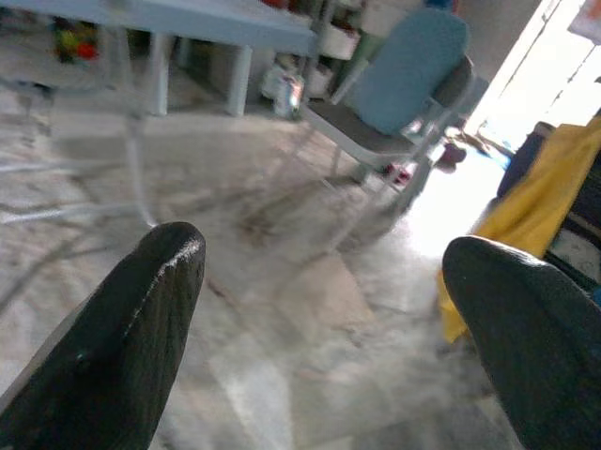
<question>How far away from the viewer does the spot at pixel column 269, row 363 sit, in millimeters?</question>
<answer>958 mm.</answer>
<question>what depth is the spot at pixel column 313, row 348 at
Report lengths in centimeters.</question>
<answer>103.3 cm.</answer>
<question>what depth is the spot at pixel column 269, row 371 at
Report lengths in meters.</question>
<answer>0.942 m.</answer>
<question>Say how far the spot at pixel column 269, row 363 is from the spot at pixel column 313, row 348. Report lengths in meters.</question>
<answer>0.135 m.</answer>
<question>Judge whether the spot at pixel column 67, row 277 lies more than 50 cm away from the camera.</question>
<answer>Yes.</answer>
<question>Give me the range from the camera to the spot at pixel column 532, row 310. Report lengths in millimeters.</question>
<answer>69 mm.</answer>
